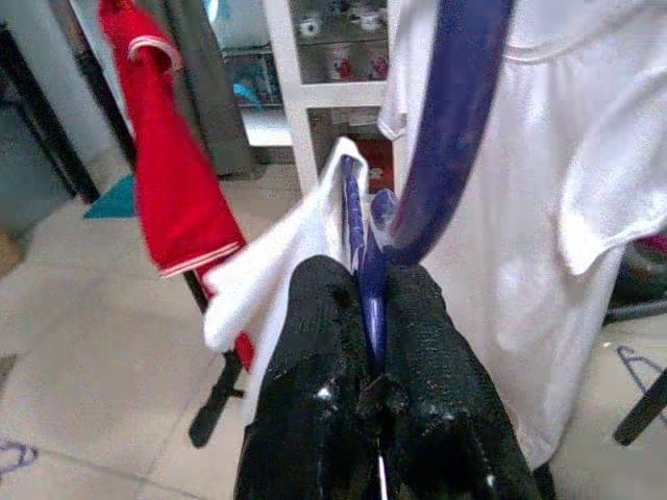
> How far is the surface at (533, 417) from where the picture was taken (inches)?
29.2
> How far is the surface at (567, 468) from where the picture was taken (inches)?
31.3
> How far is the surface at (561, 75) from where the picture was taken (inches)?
16.9
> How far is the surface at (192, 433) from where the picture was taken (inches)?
35.1
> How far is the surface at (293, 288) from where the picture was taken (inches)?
3.1
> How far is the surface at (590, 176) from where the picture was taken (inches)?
16.2
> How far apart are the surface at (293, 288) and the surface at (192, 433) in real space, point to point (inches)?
37.5
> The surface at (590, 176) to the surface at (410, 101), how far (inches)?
11.1
